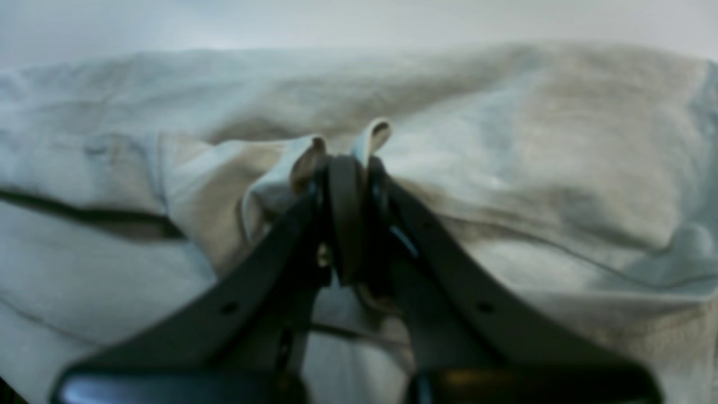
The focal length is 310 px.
Could you estimate how far the point at (640, 230) is from the camera? Reply in plain English.
=> By my estimate, the point at (640, 230) is 11.3 centimeters from the camera.
In this image, which is closer: the point at (583, 191) or the point at (254, 288)? Reply in plain English.
=> Between the point at (583, 191) and the point at (254, 288), the one more in the foreground is the point at (254, 288).
Which of the point at (370, 27) and the point at (580, 208) is the camera farther from? Reply in plain English.
=> When the point at (370, 27) and the point at (580, 208) are compared by camera distance, the farther is the point at (370, 27).
I'd like to know the distance between the point at (583, 191) and the point at (696, 31). Reply in plain English.
=> In the real scene, the point at (583, 191) and the point at (696, 31) are separated by 9.1 centimeters, point to point.
For the log: distance between the point at (254, 288) and the point at (580, 208)? Reply in plain English.
=> As the crow flies, the point at (254, 288) to the point at (580, 208) is 12.0 centimeters.
What's the distance from my viewpoint to the point at (696, 31)? Reply in plain English.
=> Seen from the camera, the point at (696, 31) lies at a depth of 12.8 centimeters.
Guess how far the point at (528, 220) is from the lens. Reply in plain English.
=> From the viewpoint of this photo, the point at (528, 220) is 11.8 centimeters away.
I need the actual distance from the point at (528, 220) to the point at (370, 27), not the on-screen one. Reply in plain English.
=> From the point at (528, 220) to the point at (370, 27) it is 12.1 centimeters.
